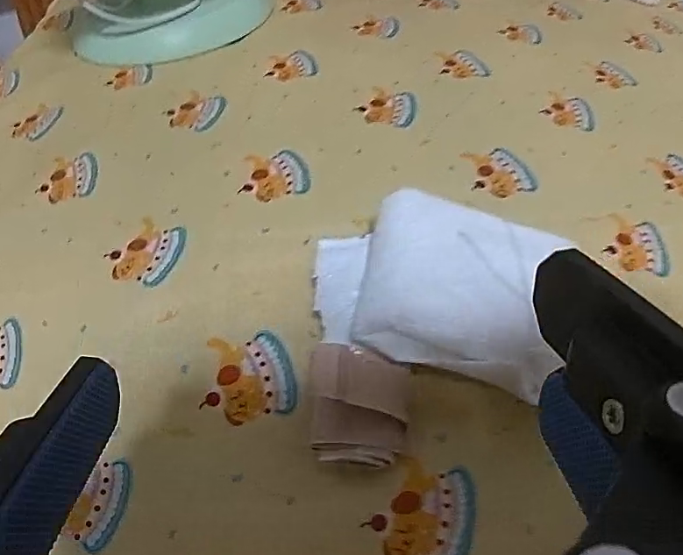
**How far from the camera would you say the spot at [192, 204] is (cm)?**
Seen from the camera, the spot at [192, 204] lies at a depth of 25.8 centimeters.

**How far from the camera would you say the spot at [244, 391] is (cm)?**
Seen from the camera, the spot at [244, 391] lies at a depth of 19.5 centimeters.

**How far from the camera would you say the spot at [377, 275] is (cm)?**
Seen from the camera, the spot at [377, 275] lies at a depth of 18.8 centimeters.

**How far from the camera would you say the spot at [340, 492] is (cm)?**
Seen from the camera, the spot at [340, 492] lies at a depth of 17.1 centimeters.

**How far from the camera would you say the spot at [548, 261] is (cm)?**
Seen from the camera, the spot at [548, 261] lies at a depth of 9.7 centimeters.

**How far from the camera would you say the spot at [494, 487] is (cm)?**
Seen from the camera, the spot at [494, 487] lies at a depth of 17.0 centimeters.

